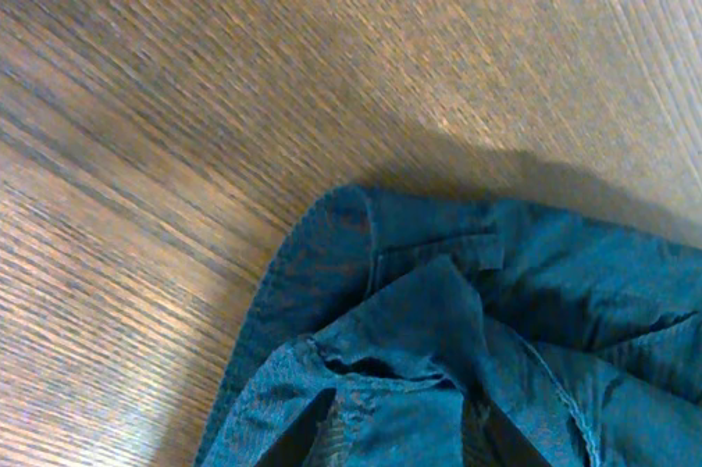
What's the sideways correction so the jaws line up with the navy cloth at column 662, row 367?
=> 5.3 in to the right, roughly.
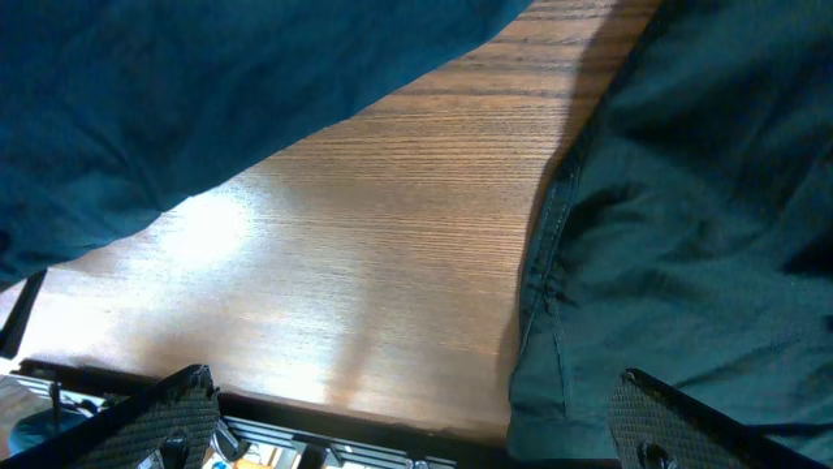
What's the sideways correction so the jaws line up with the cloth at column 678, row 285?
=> 4.9 in to the right, roughly.
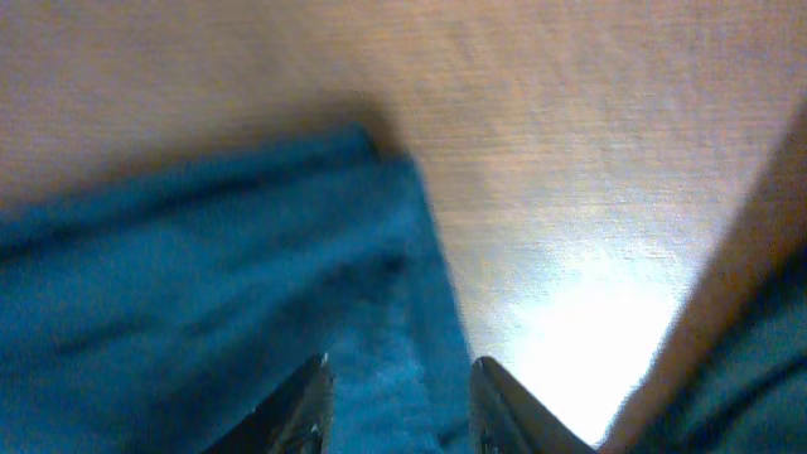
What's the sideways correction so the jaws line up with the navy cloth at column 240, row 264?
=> 2.6 in to the left, roughly.
